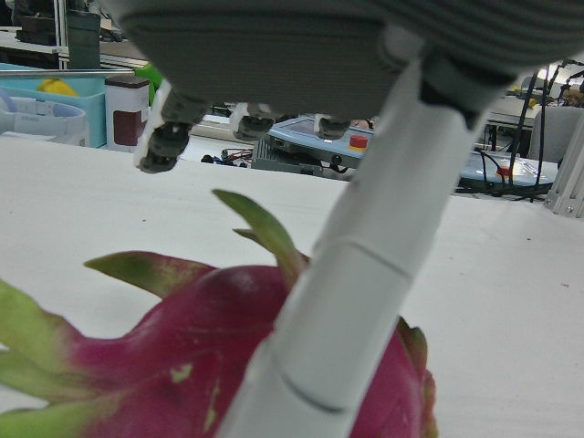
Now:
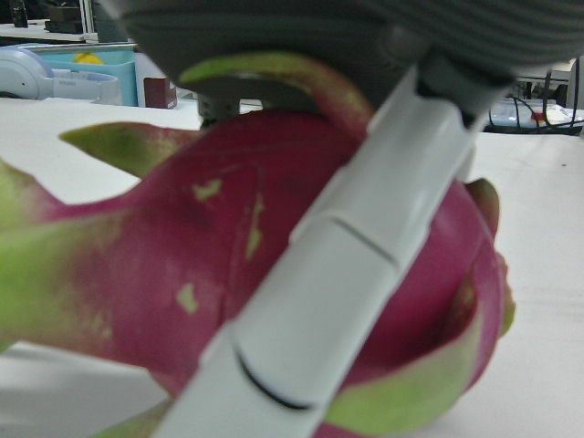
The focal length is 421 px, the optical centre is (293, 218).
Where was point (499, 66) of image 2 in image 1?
on the gripper
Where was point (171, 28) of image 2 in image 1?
on the gripper
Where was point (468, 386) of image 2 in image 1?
out of view
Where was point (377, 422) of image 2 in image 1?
out of view
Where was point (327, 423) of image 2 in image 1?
out of view
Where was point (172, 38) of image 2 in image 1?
on the gripper
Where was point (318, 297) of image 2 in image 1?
out of view
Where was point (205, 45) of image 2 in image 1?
on the gripper
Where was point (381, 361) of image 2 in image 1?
out of view
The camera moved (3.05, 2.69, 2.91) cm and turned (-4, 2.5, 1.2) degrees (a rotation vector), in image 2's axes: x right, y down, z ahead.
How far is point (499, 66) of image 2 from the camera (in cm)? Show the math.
In image 1: it moves with the camera, so can't triangulate
Depth ≈ 6.3 cm
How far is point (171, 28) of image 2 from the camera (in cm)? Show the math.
In image 1: it moves with the camera, so can't triangulate
Depth ≈ 7.9 cm
